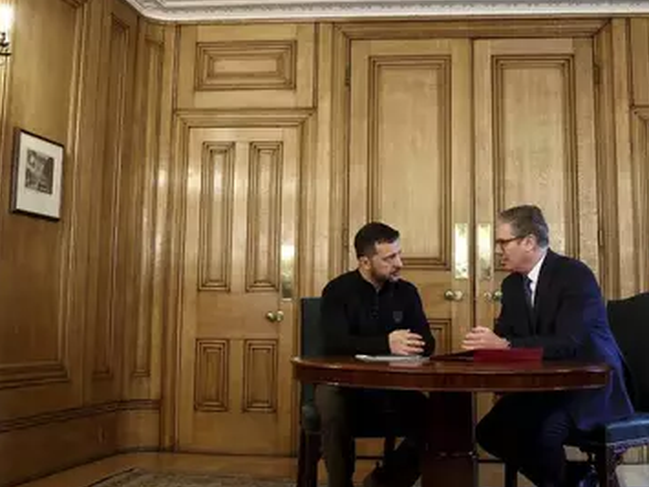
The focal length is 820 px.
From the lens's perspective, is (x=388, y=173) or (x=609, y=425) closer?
(x=609, y=425)

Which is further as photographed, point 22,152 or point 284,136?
point 284,136

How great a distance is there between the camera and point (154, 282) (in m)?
5.33

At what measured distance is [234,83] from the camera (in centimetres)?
542

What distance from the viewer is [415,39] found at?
17.4 ft

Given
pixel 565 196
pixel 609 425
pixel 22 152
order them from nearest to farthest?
pixel 609 425
pixel 22 152
pixel 565 196

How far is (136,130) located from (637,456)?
3.69 metres

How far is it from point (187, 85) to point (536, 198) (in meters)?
2.39

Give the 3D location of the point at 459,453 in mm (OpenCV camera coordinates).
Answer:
(433, 667, 2596)

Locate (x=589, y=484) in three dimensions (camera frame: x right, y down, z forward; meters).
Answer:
(1.04, 0.95, 3.17)

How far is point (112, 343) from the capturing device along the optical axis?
5.02 meters

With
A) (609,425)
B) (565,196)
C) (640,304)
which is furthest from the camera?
(565,196)

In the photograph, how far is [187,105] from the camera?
17.8ft

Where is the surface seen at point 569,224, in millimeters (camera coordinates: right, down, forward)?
(1534, -120, 5034)

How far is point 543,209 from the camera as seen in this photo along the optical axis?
506 centimetres

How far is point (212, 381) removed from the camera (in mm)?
5248

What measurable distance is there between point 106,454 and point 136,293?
989 mm

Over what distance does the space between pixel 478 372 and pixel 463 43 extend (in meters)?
3.48

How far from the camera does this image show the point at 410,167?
17.1 feet

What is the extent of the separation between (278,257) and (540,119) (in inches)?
74.2

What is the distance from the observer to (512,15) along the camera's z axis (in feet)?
17.0

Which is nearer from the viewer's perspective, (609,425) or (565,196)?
(609,425)

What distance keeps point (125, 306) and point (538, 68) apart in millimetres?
3011
